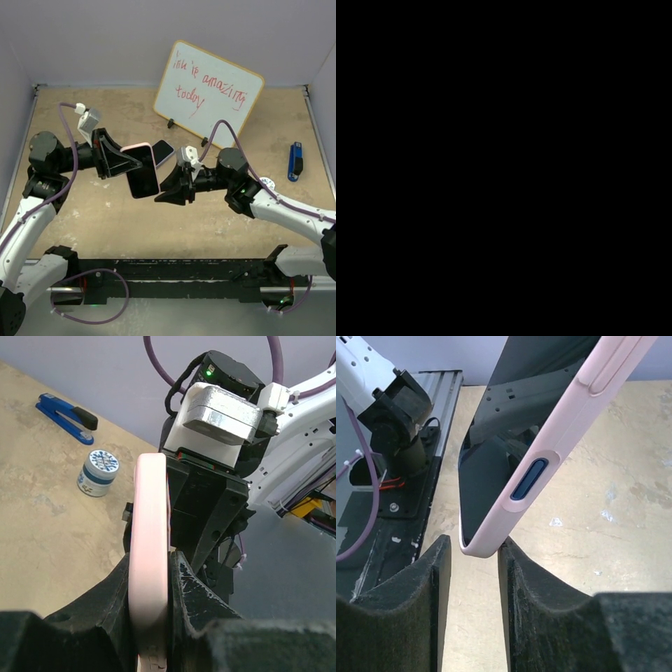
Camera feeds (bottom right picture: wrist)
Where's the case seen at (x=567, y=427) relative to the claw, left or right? Right.
